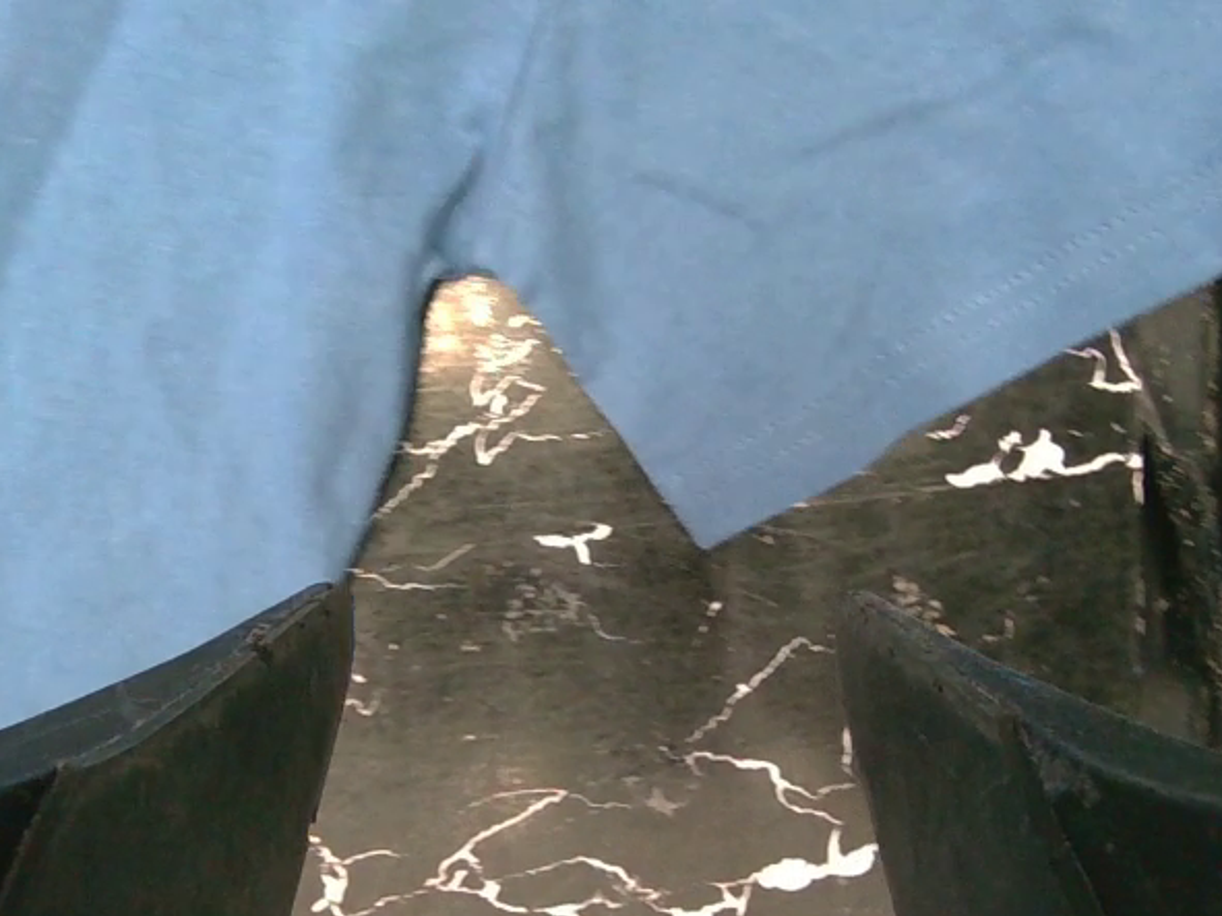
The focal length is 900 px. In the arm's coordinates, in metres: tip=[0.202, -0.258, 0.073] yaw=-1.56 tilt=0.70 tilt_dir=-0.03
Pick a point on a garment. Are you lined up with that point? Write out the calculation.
Garment: at (118, 207)
Spot straight below the gripper: (585, 541)
Gap right in the picture ≈ -0.095 m
Gap up in the picture ≈ 0.071 m
Picture right, in the arm's axes = (cos(yaw), sin(yaw)) = (cos(-1.56), sin(-1.56)) = (0.011, -1.000)
Picture up, in the arm's axes = (-sin(yaw), cos(yaw)) = (1.000, 0.011)
Move = gap right · picture right + gap up · picture up = -0.095 · (0.011, -1.000) + 0.071 · (1.000, 0.011) = (0.070, 0.096) m
Goal = tip + move = (0.202, -0.258) + (0.070, 0.096) = (0.272, -0.162) m
Length of the move = √(0.070² + 0.096²) = 0.119 m
Lined up (within 0.02 m)? 0.119 ≥ 0.02, so no
